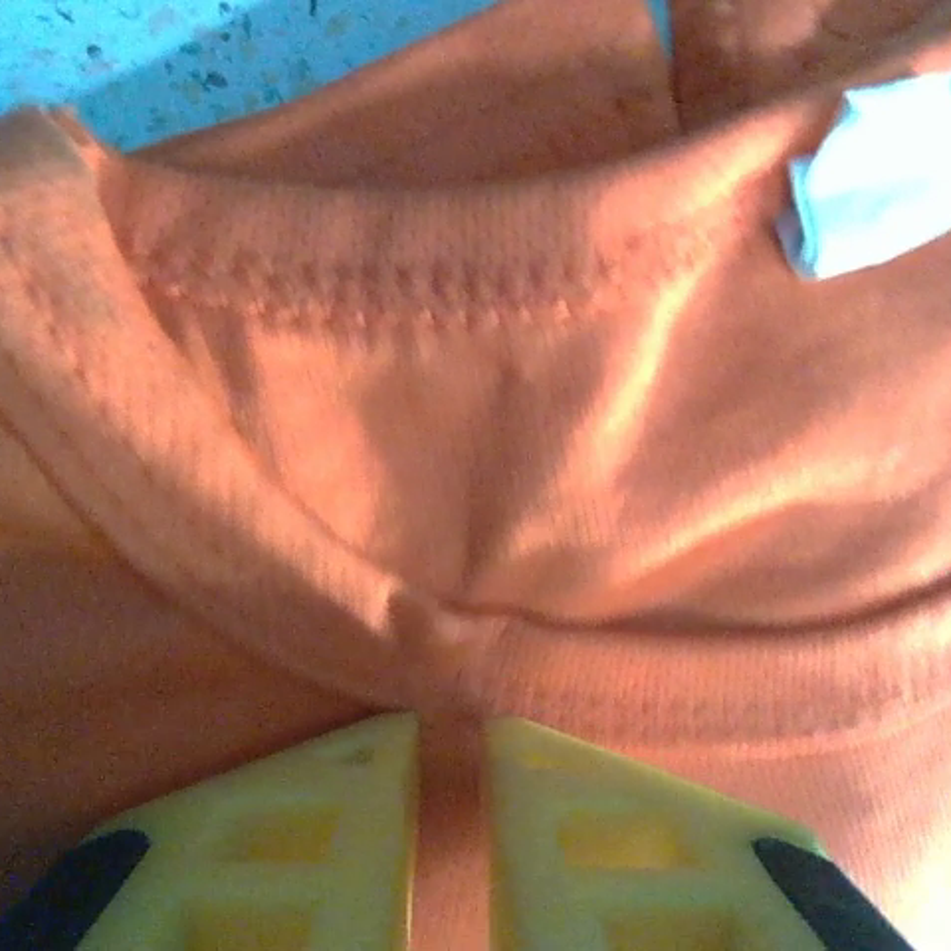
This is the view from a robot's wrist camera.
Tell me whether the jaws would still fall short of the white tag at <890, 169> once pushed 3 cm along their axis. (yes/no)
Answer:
No
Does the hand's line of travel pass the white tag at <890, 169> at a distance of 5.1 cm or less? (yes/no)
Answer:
No
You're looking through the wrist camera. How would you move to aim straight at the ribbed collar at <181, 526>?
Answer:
2.4 cm left; 3.7 cm up
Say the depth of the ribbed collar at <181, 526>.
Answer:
7.0 cm
